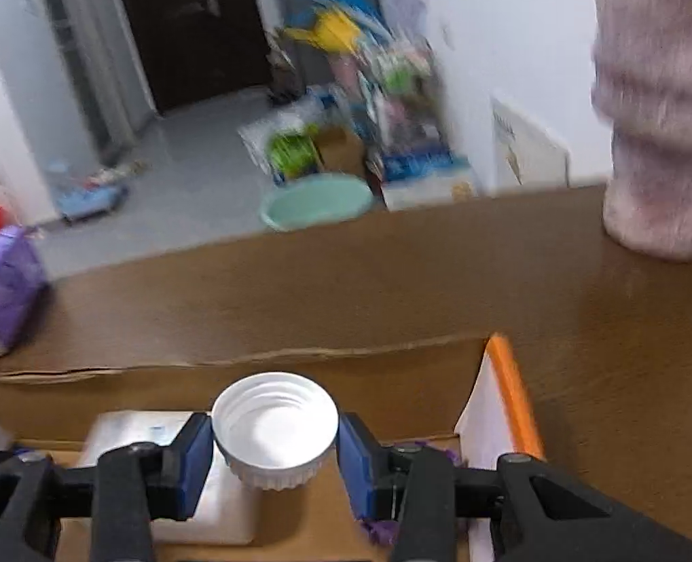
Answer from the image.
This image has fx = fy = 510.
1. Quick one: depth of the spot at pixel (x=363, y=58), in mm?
1840 mm.
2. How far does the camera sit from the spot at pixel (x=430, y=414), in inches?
9.3 in.
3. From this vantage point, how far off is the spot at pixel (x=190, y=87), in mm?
4191 mm.
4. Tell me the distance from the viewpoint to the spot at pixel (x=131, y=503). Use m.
0.069 m.
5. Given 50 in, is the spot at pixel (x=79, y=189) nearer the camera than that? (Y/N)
N.
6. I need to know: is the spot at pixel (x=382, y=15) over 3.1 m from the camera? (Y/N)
N.
